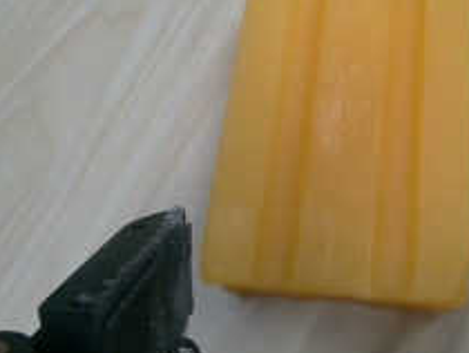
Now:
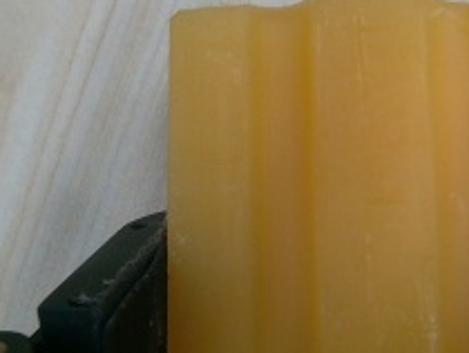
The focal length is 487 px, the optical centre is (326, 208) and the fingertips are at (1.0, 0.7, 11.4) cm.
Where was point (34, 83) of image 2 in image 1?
[155, 14]
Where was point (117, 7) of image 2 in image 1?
out of view
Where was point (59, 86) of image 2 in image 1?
[171, 16]
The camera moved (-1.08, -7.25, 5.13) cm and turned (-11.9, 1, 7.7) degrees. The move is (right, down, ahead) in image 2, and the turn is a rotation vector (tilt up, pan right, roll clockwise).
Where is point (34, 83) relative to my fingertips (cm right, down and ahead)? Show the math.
Same point in image 1: (155, 14)
Lens distortion: small
Without the rotation = (155, 14) rotated by (11.9, -1, -7.7) degrees = (91, -88)
Shift in y = -88 - 83 = -171 px
Pixels from centre = -88 - 208 = -296 px
Depth = (focal length * move down - pixels from centre * move ahead) / shift = (487 * (-7.25) - (-296) * 5.13) / (-171) = (-3530.75 - (-1518.48)) / (-171) = -2012.27 / (-171) = 11.8 cm
Right of the camera = (x - centre x) * depth / focal length = (34 - 326) * 11.8 / 487 = -7.1 cm
Down from the camera = (y - centre y) * depth / focal length = (83 - 208) * 11.8 / 487 = -3.0 cm
Offset = (right, down, depth) - fingertips = (-7.1, -3.0, 11.8) - (1.0, 0.7, 11.4) = (-8.1, -3.7, 0.4) cm
Between the fingers? no
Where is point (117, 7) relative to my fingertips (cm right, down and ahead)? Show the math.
Same point in image 1: out of view, so can't triangulate
Estimated depth ~ 12.0 cm
Right of the camera = (x - centre x) * depth / focal length = (117 - 326) * 12.0 / 487 = -5.1 cm
Down from the camera = (y - centre y) * depth / focal length = (7 - 208) * 12.0 / 487 = -5.0 cm
Offset = (right, down, depth) - fingertips = (-5.1, -5.0, 12.0) - (1.0, 0.7, 11.4) = (-6.1, -5.7, 0.6) cm
Between the fingers? no
